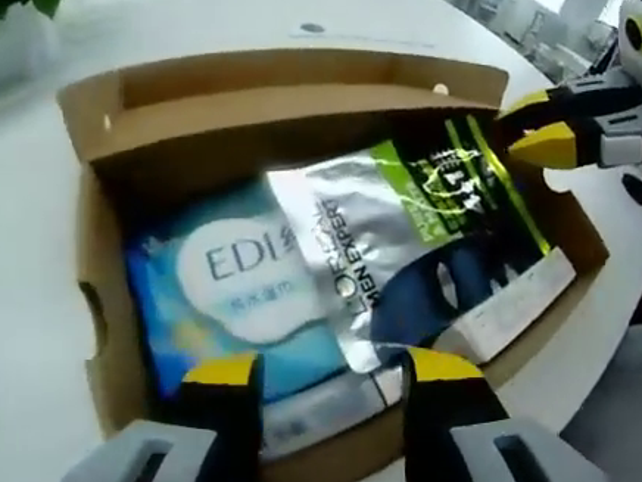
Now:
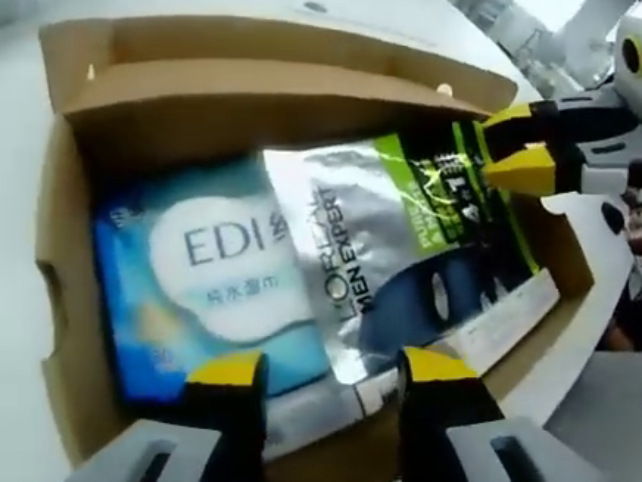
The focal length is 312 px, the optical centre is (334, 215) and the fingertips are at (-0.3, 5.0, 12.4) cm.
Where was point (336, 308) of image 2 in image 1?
[347, 305]
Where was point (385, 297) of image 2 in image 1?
[392, 291]
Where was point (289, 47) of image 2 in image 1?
[287, 72]
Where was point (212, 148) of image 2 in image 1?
[223, 175]
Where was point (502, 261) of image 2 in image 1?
[510, 246]
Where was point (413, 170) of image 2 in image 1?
[410, 171]
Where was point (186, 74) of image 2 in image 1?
[193, 111]
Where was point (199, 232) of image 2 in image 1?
[219, 250]
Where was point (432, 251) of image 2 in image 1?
[434, 243]
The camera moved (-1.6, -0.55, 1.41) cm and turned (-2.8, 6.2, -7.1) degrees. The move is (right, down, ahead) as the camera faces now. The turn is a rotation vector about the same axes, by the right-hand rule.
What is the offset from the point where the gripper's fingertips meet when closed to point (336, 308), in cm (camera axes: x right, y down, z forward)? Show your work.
Match in image 1: (347, 305)
Lens distortion: small
Corrected for the turn = (347, 305) rotated by (2.8, -6.2, 7.1) degrees = (303, 288)
Shift in x = 303 - 336 = -33 px
Pixels from centre = 303 - 334 = -31 px
Depth = (focal length * move right - pixels from centre * move ahead) / shift = (312 * (-1.6) - (-31) * 1.41) / (-33) = (-499.2 - (-43.71)) / (-33) = -455.49 / (-33) = 13.8 cm
Right of the camera = (x - centre x) * depth / focal length = (336 - 334) * 13.8 / 312 = 0.1 cm
Down from the camera = (y - centre y) * depth / focal length = (308 - 215) * 13.8 / 312 = 4.1 cm
Offset = (right, down, depth) - fingertips = (0.1, 4.1, 13.8) - (-0.3, 5.0, 12.4) = (0.4, -0.9, 1.4) cm
Would closing now pinch that exact spot? maybe
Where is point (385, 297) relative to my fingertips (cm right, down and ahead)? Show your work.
Match in image 1: (392, 291)
Lens distortion: small
Corrected for the turn = (392, 291) rotated by (2.8, -6.2, 7.1) degrees = (349, 279)
Shift in x = 349 - 385 = -36 px
Pixels from centre = 349 - 334 = 15 px
Depth = (focal length * move right - pixels from centre * move ahead) / shift = (312 * (-1.6) - 15 * 1.41) / (-36) = (-499.2 - 21.15) / (-36) = -520.35 / (-36) = 14.5 cm
Right of the camera = (x - centre x) * depth / focal length = (385 - 334) * 14.5 / 312 = 2.4 cm
Down from the camera = (y - centre y) * depth / focal length = (297 - 215) * 14.5 / 312 = 3.8 cm
Offset = (right, down, depth) - fingertips = (2.4, 3.8, 14.5) - (-0.3, 5.0, 12.4) = (2.7, -1.2, 2.1) cm
Would closing now pinch that exact spot? no
